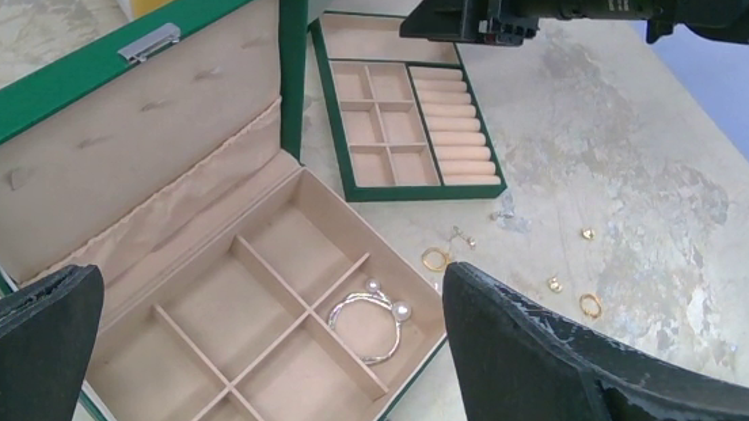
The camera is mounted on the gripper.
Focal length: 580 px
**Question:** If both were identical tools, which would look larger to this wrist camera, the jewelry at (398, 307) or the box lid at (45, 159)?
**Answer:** The box lid.

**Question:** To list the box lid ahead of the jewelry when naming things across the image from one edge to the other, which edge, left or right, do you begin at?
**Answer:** Left.

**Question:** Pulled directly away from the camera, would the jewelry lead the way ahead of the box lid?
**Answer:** Yes.

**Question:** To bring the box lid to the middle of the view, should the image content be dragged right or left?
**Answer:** Right.

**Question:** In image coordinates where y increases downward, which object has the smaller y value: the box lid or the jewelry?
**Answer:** The box lid.

